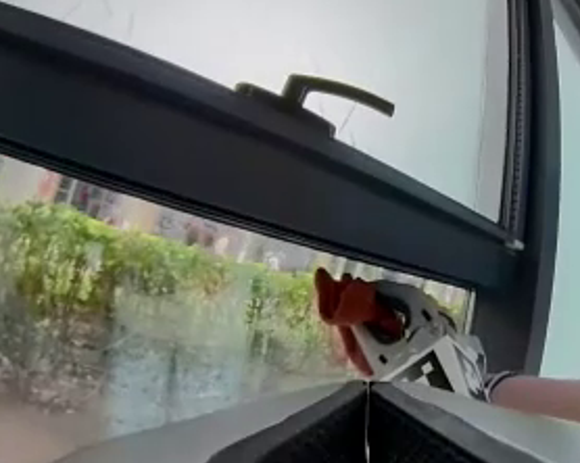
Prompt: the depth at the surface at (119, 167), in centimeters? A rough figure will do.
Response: 24cm

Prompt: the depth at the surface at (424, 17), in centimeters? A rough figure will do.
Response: 47cm

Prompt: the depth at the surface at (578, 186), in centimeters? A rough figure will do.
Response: 72cm

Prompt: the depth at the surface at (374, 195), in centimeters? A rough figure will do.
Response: 33cm

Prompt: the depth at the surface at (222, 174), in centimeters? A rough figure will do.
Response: 27cm

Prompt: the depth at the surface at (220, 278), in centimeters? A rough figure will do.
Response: 39cm

